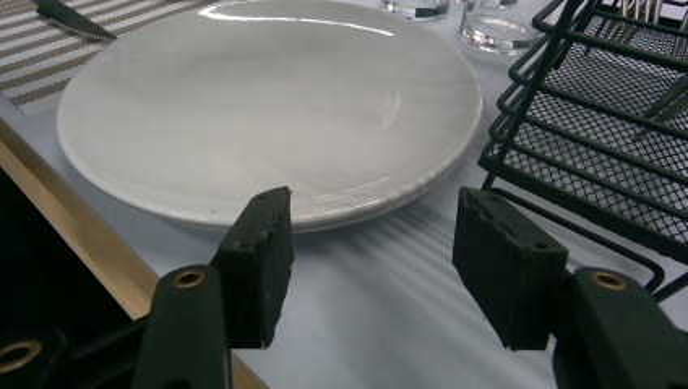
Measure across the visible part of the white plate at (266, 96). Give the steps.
Real span ≈ 18.7 cm
Opposite edges: (57, 116), (481, 116)
Apparent span = 481 − 57 = 424 px
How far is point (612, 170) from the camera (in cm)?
16.1
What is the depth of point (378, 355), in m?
0.111
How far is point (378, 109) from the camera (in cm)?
19.2
